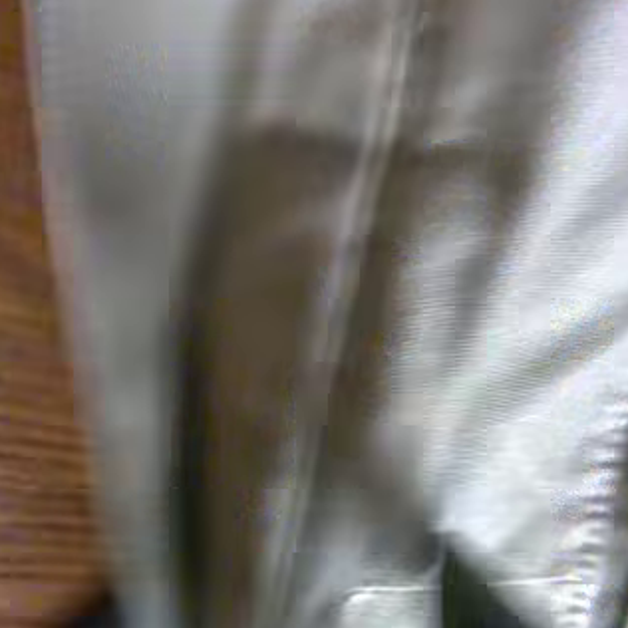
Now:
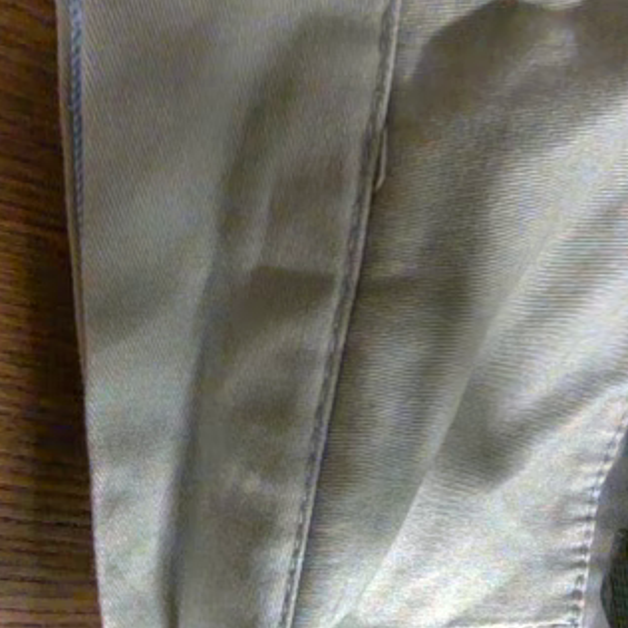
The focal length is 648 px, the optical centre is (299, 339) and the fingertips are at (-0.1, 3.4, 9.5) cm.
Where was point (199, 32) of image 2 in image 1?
out of view
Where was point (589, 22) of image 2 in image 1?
out of view
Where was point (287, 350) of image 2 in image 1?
[301, 238]
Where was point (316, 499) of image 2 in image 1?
[331, 430]
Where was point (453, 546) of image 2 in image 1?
[466, 491]
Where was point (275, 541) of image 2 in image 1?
[280, 481]
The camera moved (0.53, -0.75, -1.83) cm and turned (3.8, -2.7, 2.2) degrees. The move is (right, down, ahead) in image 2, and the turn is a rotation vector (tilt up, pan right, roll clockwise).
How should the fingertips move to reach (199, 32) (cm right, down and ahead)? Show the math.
Match in image 1: out of view, so can't triangulate
Depth ≈ 8.8 cm
Right of the camera = (x − centre x) × depth ÷ focal length = (199 − 299) × 8.8 ÷ 648 = -1.4 cm
Down from the camera = (y − centre y) × depth ÷ focal length = (32 − 339) × 8.8 ÷ 648 = -4.2 cm
Offset = (right, down, depth) − fingertips = (-1.4, -4.2, 8.8) − (-0.1, 3.4, 9.5) = (-1.3, -7.6, -0.7) cm
Is that point where the fingertips would close? no
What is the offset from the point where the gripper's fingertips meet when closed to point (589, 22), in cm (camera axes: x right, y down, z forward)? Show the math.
Match in image 1: out of view, so can't triangulate
Depth ≈ 10.7 cm
Right of the camera = (x − centre x) × depth ÷ focal length = (589 − 299) × 10.7 ÷ 648 = 4.8 cm
Down from the camera = (y − centre y) × depth ÷ focal length = (22 − 339) × 10.7 ÷ 648 = -5.2 cm
Offset = (right, down, depth) − fingertips = (4.8, -5.2, 10.7) − (-0.1, 3.4, 9.5) = (4.9, -8.6, 1.2) cm
Is that point where the fingertips would close? no
